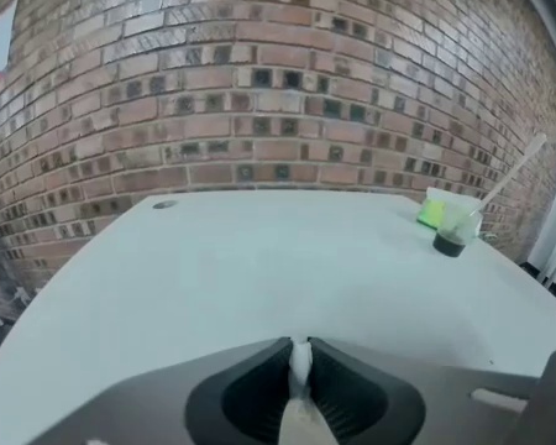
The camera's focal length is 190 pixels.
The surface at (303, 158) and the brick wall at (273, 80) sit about 21.3 cm from each other.
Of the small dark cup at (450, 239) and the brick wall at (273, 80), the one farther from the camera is the brick wall.
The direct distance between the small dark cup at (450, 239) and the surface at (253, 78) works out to 52.8 cm.
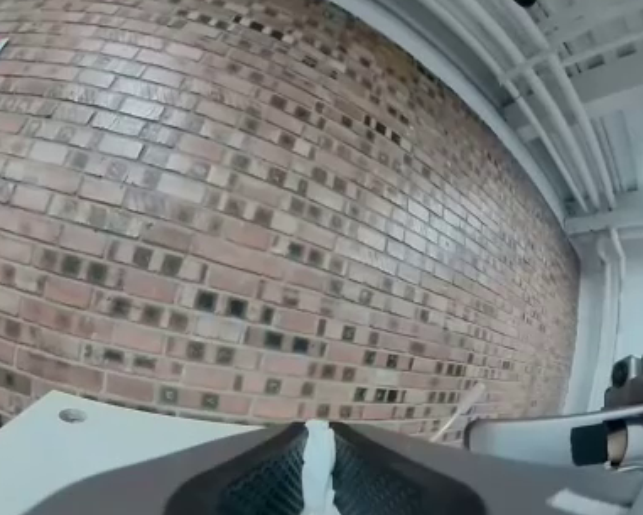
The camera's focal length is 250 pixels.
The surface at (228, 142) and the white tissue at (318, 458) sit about 70.8 cm from each other.
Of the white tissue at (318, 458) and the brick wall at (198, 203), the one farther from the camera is the brick wall.
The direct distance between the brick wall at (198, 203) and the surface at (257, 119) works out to 30.0 cm.
